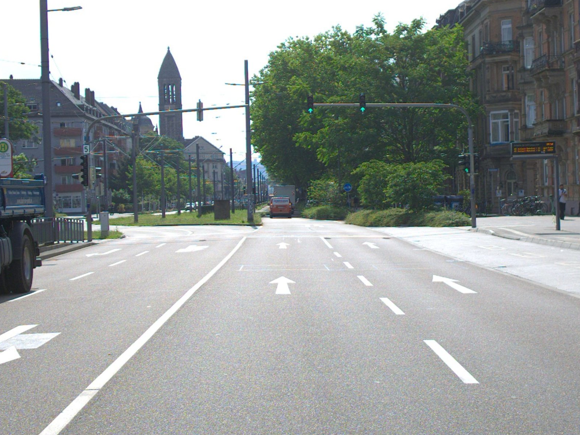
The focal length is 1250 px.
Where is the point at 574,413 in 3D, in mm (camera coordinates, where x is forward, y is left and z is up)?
(8855, -2012, -1374)

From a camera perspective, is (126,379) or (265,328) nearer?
(126,379)

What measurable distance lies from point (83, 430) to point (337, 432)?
5.60 ft

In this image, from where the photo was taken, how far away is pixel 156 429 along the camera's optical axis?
8357 millimetres

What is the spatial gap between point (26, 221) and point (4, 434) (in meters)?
16.3

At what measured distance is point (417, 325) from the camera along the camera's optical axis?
14904mm

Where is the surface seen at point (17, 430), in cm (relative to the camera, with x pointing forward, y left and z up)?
(839, 182, -142)

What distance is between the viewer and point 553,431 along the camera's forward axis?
8.16 m

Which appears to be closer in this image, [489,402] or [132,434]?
[132,434]

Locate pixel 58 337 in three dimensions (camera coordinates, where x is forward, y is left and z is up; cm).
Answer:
(1430, 264, -136)

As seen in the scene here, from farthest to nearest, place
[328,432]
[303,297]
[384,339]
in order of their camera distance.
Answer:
[303,297] > [384,339] > [328,432]

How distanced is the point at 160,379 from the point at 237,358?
1.42m

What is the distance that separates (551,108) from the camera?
76268 mm

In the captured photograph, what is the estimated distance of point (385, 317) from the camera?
15884 mm

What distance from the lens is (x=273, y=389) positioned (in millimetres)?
10047

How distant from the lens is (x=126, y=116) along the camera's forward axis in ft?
182

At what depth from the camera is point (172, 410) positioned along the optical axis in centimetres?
906

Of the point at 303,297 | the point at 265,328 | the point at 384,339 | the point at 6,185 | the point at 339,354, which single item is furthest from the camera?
the point at 6,185

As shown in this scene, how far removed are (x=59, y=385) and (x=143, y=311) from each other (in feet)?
22.6

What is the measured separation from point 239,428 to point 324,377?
243 cm

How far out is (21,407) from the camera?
939 cm

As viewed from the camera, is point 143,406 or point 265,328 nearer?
point 143,406

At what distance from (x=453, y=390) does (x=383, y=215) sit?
196 feet
